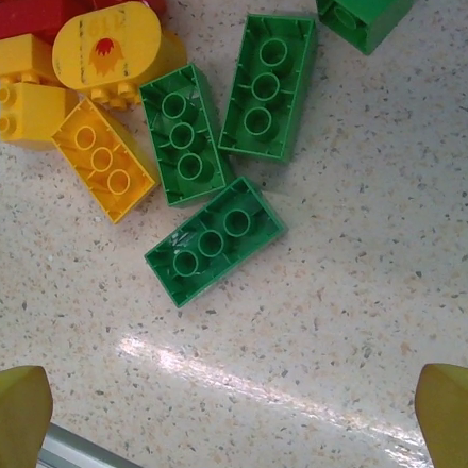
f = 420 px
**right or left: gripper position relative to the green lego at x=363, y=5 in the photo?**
Left

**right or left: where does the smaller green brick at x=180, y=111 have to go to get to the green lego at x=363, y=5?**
Right

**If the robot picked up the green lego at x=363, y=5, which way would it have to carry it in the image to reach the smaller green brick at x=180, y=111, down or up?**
Down

